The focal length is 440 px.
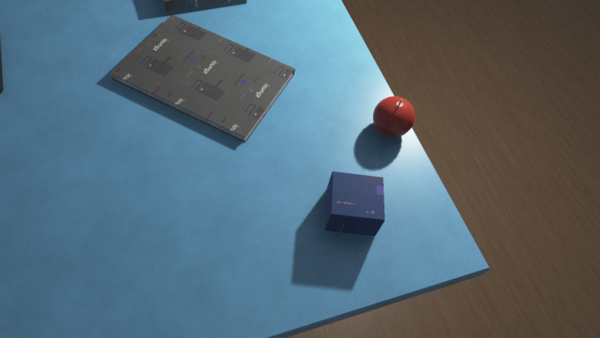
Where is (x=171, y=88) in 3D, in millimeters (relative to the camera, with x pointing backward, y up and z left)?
(-689, 125, 201)

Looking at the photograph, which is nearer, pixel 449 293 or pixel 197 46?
pixel 197 46

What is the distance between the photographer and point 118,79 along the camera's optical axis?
69.9cm

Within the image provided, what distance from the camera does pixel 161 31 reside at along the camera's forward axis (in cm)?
75.5

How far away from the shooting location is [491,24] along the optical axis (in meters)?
2.15

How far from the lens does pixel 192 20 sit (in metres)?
0.80

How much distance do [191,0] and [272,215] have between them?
0.43m

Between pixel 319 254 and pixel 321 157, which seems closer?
pixel 319 254

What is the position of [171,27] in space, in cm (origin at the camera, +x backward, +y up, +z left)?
(-76.3, 24.4, 22.2)

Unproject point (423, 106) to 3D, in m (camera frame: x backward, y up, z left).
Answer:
(-1.815, 0.254, -0.507)

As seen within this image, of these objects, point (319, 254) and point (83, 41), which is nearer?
point (319, 254)

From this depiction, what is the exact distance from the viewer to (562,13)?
2.27 metres

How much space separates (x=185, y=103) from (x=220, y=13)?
0.24 meters

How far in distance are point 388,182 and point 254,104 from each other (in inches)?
9.41

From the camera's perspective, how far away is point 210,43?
0.75 m

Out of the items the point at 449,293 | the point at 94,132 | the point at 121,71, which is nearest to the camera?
the point at 94,132

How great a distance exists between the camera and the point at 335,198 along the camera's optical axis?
57.5 centimetres

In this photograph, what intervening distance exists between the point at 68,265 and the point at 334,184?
1.136 ft

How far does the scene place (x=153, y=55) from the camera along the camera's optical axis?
2.369 ft

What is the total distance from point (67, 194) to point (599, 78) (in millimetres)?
2263

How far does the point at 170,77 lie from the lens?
0.70 meters

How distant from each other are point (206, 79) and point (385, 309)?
953 millimetres

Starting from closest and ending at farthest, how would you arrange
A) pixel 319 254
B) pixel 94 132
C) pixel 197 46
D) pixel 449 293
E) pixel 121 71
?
pixel 319 254
pixel 94 132
pixel 121 71
pixel 197 46
pixel 449 293
